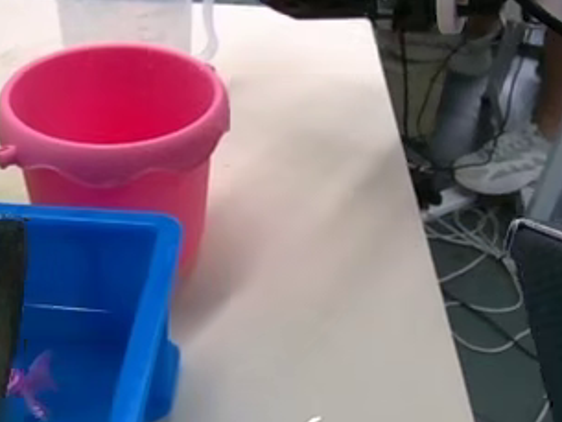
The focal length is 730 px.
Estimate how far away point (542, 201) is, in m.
1.387
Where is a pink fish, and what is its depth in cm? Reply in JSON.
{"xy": [28, 382], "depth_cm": 30.8}
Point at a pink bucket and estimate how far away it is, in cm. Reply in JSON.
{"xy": [109, 124], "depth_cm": 38.6}
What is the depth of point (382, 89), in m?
0.475
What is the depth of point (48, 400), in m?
0.298
